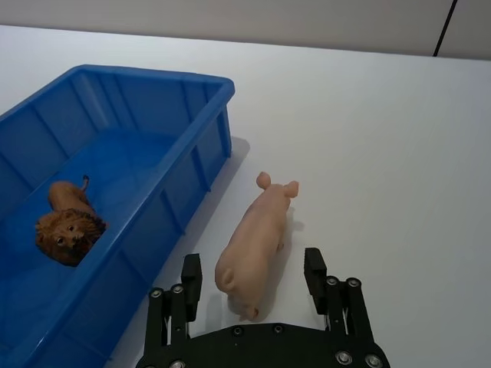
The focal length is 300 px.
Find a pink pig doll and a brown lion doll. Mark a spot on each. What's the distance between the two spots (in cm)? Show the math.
Pink pig doll: pixel (253, 245), depth ~ 17.7 cm
Brown lion doll: pixel (70, 222), depth ~ 17.3 cm
Gap in the image plane ~ 10.7 cm
Depth gap = 17.7 - 17.3 = 0.4 cm
Straight-line distance = sqrt(gap in the image plane**2 + depth gap**2) = sqrt(10.7**2 + 0.4**2) = 10.7 cm
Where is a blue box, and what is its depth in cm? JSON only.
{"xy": [139, 73], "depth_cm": 28.7}
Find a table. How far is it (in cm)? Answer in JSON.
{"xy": [383, 115], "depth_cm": 32.3}
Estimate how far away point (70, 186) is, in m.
0.213
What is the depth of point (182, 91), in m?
0.279
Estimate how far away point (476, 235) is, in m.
0.217
